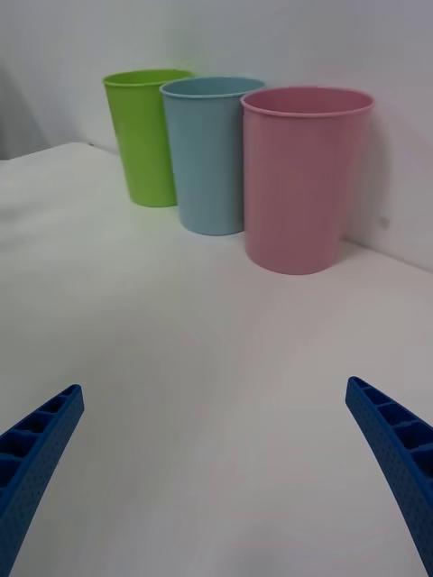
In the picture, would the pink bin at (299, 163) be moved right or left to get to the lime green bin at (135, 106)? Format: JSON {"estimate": "left"}
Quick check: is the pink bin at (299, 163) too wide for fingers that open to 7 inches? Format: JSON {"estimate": false}
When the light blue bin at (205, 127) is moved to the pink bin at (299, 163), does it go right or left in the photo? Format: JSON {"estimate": "right"}
